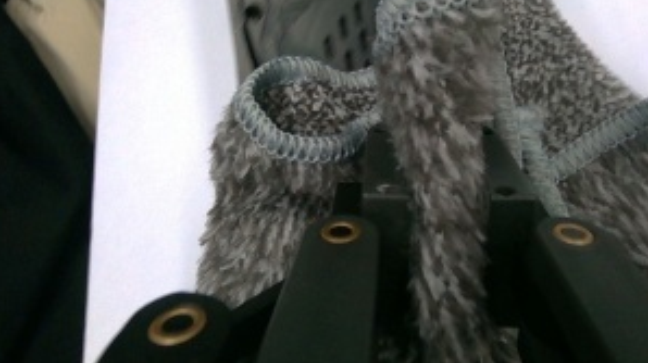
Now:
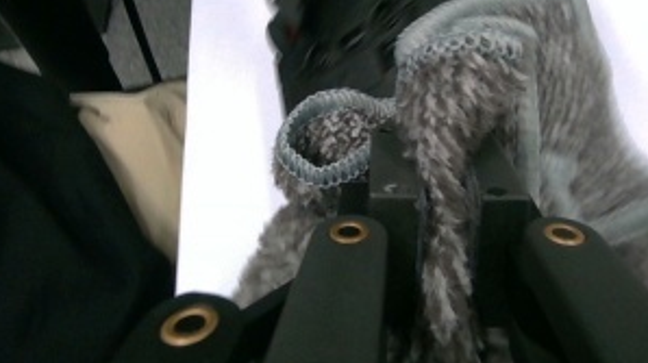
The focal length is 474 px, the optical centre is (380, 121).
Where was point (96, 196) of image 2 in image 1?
[29, 95]
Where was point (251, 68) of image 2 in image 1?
out of view
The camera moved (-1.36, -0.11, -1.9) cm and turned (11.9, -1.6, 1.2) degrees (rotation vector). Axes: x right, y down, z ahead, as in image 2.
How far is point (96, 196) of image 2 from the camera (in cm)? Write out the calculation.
Match in image 1: (29, 95)
Lens distortion: small
With the camera's turn undone = (29, 95) rotated by (-11.9, 1.6, -1.2) degrees = (46, 201)
Shift in x = 46 - 96 = -50 px
Pixels from centre = 46 - 380 = -334 px
Depth = (focal length × move right - pixels from centre × move ahead) / shift = (474 × (-1.36) - (-334) × (-1.9)) / (-50) = (-644.64 - 634.6) / (-50) = -1279.24 / (-50) = 25.6 cm
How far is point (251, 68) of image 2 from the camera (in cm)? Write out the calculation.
Match in image 1: out of view, so can't triangulate
Depth ≈ 20.2 cm
